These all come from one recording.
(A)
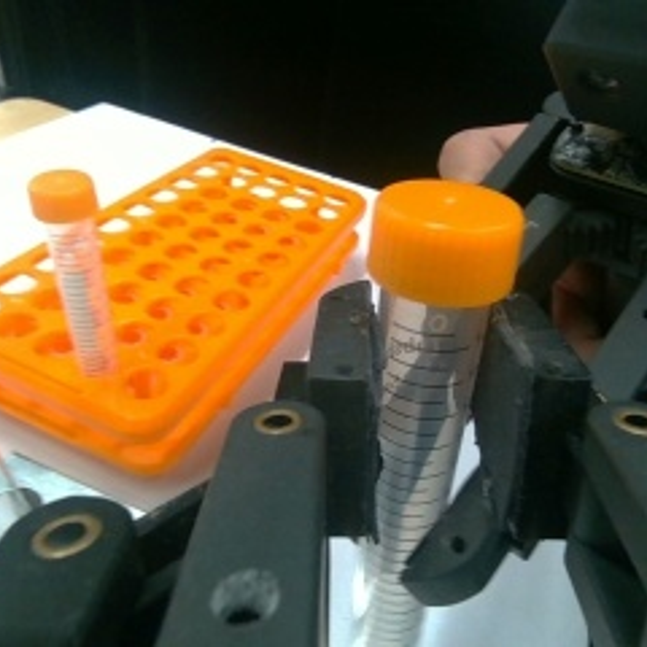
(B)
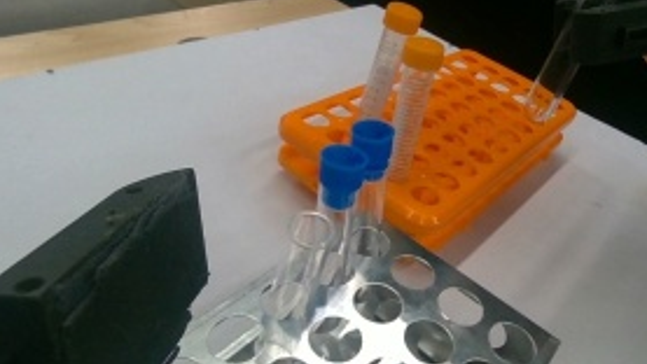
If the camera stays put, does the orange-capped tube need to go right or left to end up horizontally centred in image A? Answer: Right.
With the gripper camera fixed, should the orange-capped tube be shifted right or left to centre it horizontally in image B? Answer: Left.
